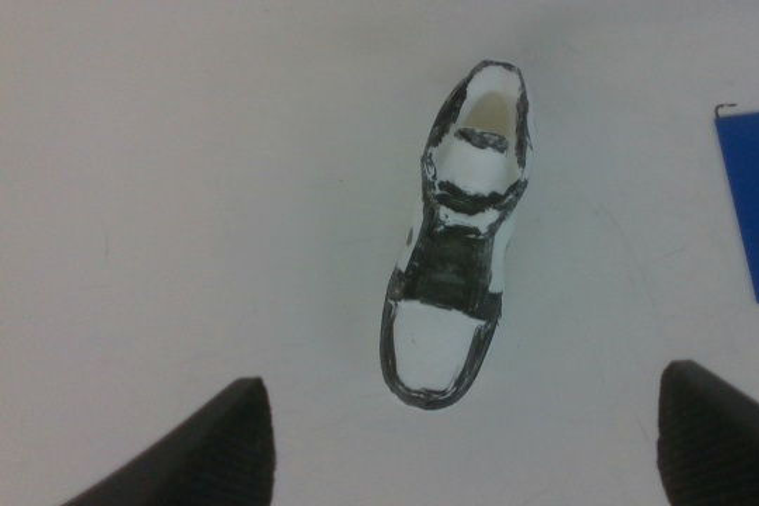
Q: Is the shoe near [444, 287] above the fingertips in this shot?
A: Yes.
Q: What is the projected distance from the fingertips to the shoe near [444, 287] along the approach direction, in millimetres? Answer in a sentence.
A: To be level with the shoe near [444, 287], the gripper must still advance 148 mm.
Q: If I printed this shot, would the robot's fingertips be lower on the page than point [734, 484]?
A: No.
